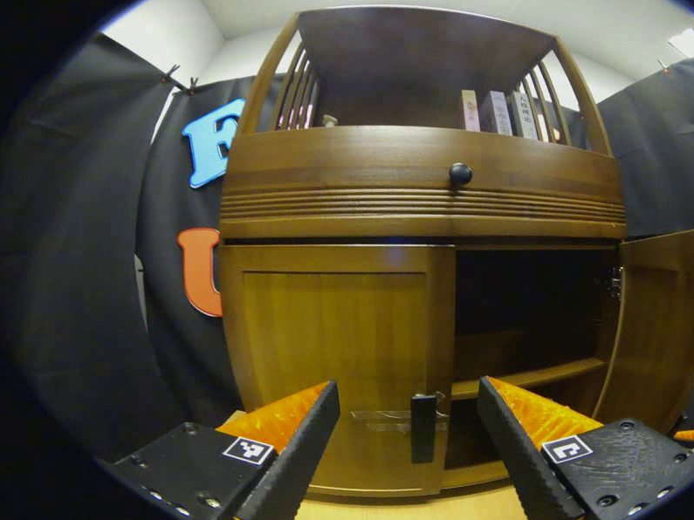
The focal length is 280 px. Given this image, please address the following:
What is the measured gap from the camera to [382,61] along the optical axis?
1.736ft

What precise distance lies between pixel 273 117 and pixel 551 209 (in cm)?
46.0

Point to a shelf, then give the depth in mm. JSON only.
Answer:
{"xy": [532, 375], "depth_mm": 283}

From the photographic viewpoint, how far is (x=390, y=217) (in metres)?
0.272

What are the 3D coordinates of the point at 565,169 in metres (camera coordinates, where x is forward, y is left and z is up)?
(0.252, -0.263, 0.133)

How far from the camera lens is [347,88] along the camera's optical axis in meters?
0.646

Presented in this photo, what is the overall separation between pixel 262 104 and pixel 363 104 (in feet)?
1.460

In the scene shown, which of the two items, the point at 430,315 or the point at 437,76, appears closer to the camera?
the point at 430,315

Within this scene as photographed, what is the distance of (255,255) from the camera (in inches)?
11.23

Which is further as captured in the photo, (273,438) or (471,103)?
(471,103)

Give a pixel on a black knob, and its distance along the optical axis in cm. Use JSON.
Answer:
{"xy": [460, 174], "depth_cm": 25.9}

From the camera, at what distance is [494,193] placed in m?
0.263

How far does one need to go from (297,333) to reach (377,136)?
0.842ft

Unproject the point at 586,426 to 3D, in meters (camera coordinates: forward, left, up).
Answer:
(0.058, -0.085, -0.075)

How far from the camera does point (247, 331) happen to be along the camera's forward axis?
295mm

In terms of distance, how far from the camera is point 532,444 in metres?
0.060

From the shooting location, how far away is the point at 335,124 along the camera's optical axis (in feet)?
2.172

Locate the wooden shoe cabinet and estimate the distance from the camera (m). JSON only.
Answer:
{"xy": [418, 196], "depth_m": 0.271}

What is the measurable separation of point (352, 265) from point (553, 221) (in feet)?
0.773

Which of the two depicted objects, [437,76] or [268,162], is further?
[437,76]
